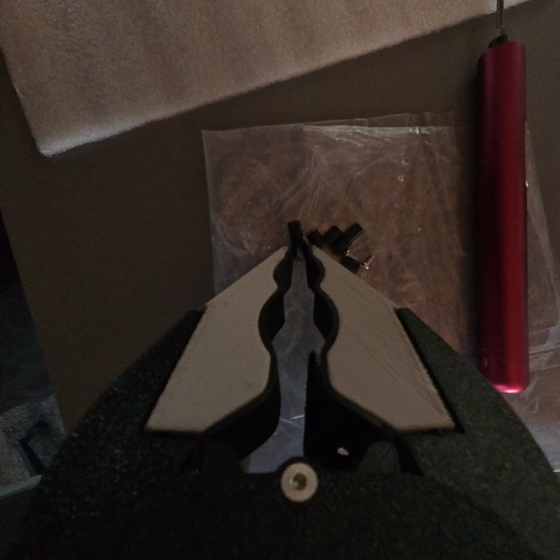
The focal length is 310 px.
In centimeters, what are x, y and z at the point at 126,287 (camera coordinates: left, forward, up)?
(7.2, 15.5, -0.4)

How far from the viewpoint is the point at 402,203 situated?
15.5cm

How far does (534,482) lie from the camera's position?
0.051 m

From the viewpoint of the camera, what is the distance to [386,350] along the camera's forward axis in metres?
0.079

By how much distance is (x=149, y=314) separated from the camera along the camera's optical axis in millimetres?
155

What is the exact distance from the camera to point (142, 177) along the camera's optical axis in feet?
0.515

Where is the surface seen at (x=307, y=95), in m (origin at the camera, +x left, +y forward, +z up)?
(-0.015, 0.157, 0.092)

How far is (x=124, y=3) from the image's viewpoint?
15.9cm

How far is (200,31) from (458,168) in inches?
5.73

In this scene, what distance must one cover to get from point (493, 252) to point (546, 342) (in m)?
0.058

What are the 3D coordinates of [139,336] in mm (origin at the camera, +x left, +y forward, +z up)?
(66, 154, -27)

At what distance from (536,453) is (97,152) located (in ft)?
0.634

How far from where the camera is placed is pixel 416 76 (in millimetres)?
157

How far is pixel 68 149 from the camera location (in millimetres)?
158

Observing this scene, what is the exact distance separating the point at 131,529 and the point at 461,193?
176 millimetres

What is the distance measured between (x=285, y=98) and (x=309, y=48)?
29 millimetres

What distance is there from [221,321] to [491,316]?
126 millimetres

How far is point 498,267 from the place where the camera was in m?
0.139
